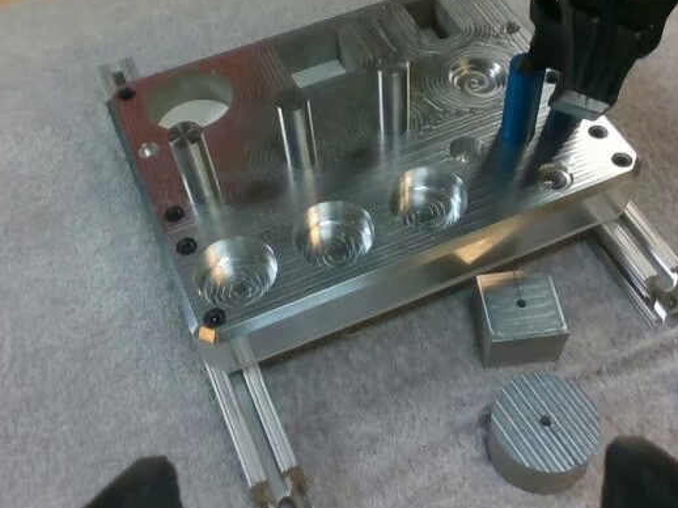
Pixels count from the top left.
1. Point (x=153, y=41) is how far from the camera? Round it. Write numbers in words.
Twenty-three inches.
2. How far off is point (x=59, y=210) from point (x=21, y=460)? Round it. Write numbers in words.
Six inches.
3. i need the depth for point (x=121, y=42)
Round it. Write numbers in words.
Twenty-three inches.
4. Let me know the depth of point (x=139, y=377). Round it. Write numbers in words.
Seventeen inches.
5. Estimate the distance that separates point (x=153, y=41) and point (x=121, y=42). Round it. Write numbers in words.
One inch.
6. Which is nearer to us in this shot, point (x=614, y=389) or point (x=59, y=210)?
Point (x=614, y=389).
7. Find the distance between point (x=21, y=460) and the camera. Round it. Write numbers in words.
Sixteen inches.
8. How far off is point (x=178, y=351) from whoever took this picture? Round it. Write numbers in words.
Seventeen inches.
